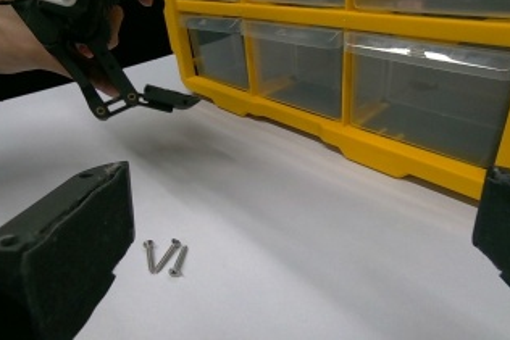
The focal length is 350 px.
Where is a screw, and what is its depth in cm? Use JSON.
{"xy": [173, 240], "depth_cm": 23.3}
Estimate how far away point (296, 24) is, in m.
0.296
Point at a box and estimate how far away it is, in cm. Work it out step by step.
Location: (433, 89)
Edge pixels: (355, 91), (507, 110)
Size in pixels = √((507 − 355)² + (110 − 91)²) = 153 px
Real size ≈ 10.8 cm
Distance = focal length × real size / size in pixels = 350 × 10.8 / 153 = 24.7 cm
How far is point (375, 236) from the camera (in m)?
0.223
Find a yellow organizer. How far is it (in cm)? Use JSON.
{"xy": [388, 62], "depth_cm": 25.5}
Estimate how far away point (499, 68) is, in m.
0.193
